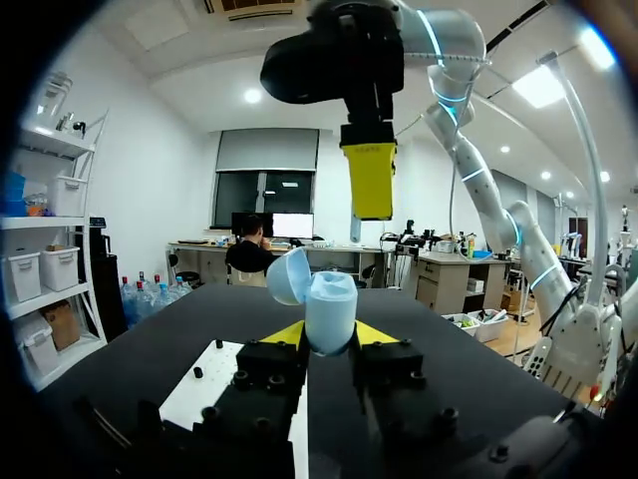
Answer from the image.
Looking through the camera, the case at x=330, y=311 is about 0.09 m away.
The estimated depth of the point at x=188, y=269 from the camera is 2.45 m.
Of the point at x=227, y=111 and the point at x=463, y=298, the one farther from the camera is the point at x=227, y=111.
